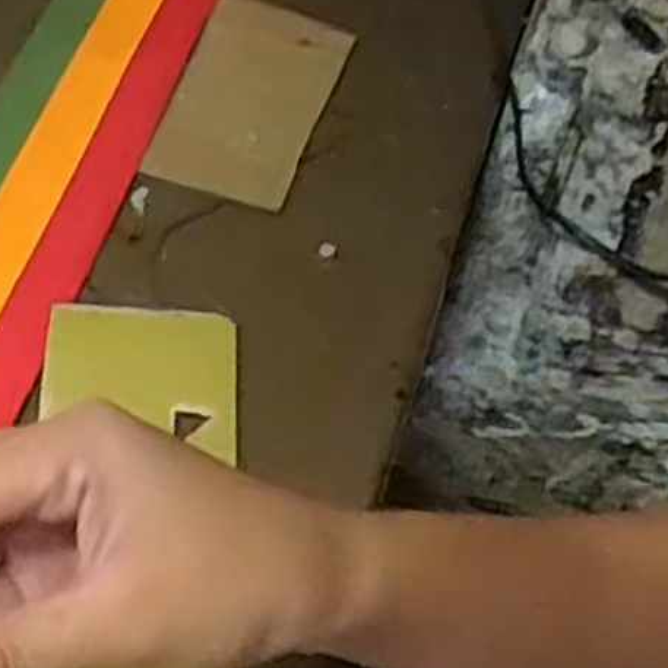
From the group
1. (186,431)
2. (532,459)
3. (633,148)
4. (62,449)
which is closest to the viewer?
(62,449)

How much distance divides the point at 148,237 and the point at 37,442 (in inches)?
9.89

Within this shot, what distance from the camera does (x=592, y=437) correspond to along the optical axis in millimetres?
632

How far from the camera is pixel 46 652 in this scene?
0.243m

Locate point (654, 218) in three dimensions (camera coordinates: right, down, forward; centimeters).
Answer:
(13.5, -4.9, 50.6)

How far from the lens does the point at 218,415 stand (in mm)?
444

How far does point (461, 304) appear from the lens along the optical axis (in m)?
0.627

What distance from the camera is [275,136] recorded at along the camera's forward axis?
542 millimetres

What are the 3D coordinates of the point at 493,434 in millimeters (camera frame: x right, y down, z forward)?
(89, 58, 659)

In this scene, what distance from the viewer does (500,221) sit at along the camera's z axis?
1.999 ft

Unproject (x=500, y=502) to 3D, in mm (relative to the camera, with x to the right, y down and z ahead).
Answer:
(98, 101, 696)

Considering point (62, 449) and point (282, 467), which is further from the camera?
point (282, 467)

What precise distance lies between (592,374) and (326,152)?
0.589 feet

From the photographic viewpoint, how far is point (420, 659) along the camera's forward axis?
328 mm

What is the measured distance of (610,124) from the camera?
1.646 feet

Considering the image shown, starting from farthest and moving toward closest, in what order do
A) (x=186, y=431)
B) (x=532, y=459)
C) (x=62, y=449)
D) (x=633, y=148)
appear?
(x=532, y=459)
(x=633, y=148)
(x=186, y=431)
(x=62, y=449)

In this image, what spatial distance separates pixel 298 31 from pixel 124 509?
38.7 cm

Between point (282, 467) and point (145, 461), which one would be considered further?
point (282, 467)

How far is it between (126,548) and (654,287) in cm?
34.7

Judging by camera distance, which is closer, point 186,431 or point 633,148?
point 186,431

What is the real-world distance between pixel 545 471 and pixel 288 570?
420 mm

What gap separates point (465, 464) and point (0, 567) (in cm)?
43.5

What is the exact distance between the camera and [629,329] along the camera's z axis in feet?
1.845
